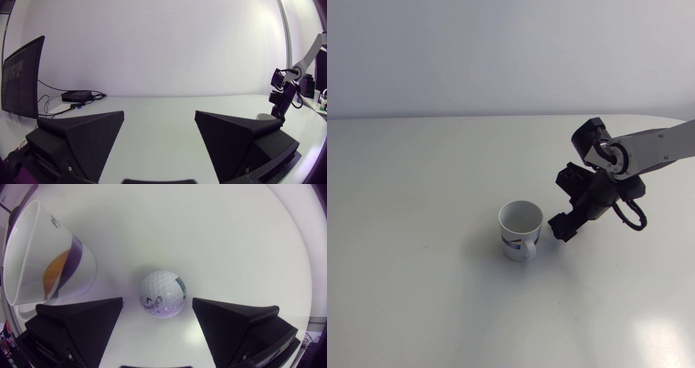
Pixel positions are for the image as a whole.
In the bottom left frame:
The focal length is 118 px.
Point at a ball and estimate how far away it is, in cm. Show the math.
Pixel: (162, 294)
Endpoints: (158, 317), (167, 270)
Apparent size = √((167 − 158)² + (317 − 270)²) = 48 px
Actual size ≈ 4.1 cm
Distance = focal length × actual size ÷ apparent size = 118 × 4.1 ÷ 48 = 10.1 cm
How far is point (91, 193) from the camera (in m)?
0.150
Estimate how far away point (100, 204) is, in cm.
14.5
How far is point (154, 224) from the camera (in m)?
0.140
